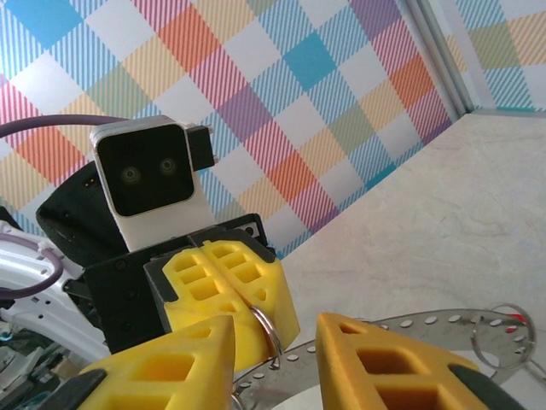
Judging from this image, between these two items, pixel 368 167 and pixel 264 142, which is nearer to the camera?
pixel 264 142

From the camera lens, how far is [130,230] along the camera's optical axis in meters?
0.17

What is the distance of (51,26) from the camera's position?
1.926 ft

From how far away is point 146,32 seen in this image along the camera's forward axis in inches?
24.42

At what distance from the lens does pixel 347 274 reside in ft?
1.92

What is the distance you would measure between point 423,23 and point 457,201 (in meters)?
0.41

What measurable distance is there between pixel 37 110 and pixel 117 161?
0.61 metres

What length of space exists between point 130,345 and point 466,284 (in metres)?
0.42

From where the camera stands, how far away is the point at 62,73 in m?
0.61

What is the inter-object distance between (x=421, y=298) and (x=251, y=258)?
1.287 ft

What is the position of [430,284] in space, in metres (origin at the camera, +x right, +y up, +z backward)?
(0.225, -0.109, -0.466)

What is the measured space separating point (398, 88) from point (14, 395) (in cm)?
148.8

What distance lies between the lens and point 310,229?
2.679 ft

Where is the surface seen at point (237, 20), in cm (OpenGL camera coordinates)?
(-6.1, 36.0, -64.5)

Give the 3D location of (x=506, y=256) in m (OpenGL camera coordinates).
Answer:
(0.304, -0.065, -0.425)

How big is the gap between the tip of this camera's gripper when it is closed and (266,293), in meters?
0.03

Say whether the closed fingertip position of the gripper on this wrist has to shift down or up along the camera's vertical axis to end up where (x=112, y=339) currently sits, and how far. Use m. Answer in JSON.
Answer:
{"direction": "down", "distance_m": 0.029}

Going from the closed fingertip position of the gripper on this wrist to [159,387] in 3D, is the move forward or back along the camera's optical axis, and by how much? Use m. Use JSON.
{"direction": "back", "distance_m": 0.034}

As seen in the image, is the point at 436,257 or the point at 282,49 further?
the point at 282,49

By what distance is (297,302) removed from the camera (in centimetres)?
61.0

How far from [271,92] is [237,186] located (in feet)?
0.70

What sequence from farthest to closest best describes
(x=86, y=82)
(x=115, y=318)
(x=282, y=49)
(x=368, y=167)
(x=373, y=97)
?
(x=368, y=167) > (x=373, y=97) > (x=282, y=49) > (x=86, y=82) > (x=115, y=318)

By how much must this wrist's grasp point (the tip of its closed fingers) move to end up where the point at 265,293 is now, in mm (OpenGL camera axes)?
(-3, 2, -33)

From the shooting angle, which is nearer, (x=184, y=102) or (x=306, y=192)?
(x=184, y=102)

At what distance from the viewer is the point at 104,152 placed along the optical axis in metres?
0.15

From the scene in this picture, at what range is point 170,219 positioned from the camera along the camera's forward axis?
175 mm

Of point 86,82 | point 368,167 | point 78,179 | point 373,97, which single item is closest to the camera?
point 78,179
